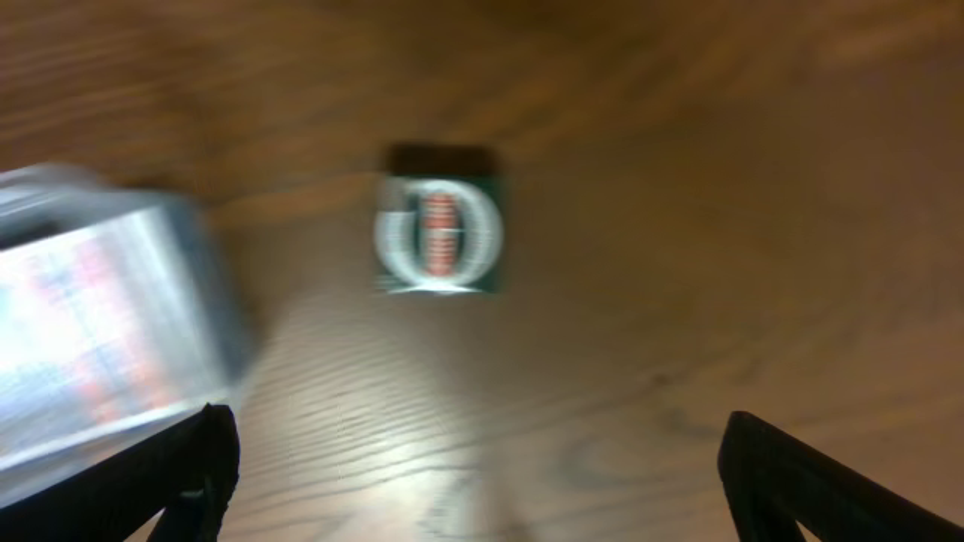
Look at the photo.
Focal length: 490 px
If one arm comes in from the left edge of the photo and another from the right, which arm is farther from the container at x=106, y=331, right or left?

Right.

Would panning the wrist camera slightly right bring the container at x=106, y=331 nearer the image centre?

No.

